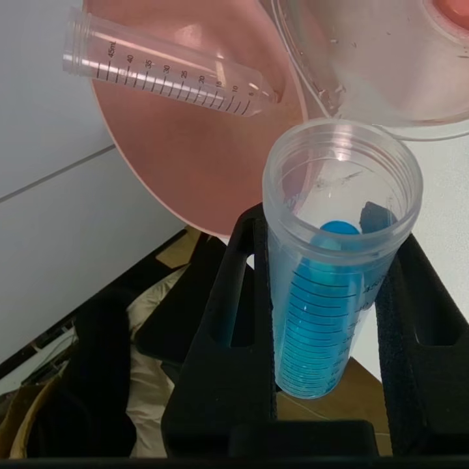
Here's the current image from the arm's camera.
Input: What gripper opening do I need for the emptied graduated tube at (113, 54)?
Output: 2.8 cm
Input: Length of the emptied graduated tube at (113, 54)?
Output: 10.9 cm
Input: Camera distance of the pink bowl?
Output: 27.9 cm
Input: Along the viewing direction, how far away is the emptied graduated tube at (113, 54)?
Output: 20.6 cm
